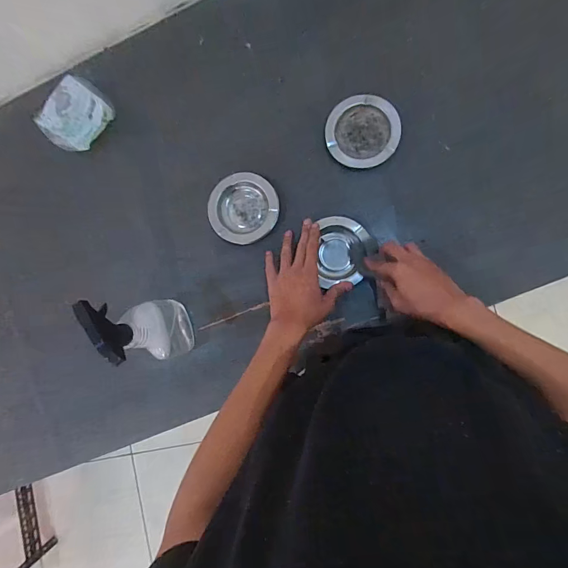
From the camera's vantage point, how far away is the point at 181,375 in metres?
0.642

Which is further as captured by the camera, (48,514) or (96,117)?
(48,514)

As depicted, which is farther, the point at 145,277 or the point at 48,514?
the point at 48,514

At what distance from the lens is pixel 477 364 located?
0.413 meters

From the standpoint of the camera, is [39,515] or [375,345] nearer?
[375,345]

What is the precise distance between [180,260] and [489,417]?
517 mm

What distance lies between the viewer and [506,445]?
0.366 metres

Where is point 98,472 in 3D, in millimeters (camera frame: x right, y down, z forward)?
(-742, 753, 1455)

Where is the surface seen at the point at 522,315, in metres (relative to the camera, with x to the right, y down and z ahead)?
(0.832, 0.110, 1.266)

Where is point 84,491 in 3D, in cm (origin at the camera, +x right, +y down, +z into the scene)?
(-79.4, 82.7, 144.7)

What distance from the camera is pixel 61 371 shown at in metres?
0.667

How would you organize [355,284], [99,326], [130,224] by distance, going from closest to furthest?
[99,326] → [355,284] → [130,224]

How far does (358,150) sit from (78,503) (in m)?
1.662

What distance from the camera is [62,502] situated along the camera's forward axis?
55.45 inches

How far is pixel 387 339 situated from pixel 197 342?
0.333 metres

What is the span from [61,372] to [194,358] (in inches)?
9.94

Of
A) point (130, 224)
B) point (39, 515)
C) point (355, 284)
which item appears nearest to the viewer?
point (355, 284)

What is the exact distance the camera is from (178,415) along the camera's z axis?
642mm

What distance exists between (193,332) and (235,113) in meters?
0.416

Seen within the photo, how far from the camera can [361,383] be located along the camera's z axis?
455 mm

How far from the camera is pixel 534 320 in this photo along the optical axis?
49.70 inches

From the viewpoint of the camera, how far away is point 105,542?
1.488 meters

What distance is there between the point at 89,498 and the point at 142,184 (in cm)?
141.3
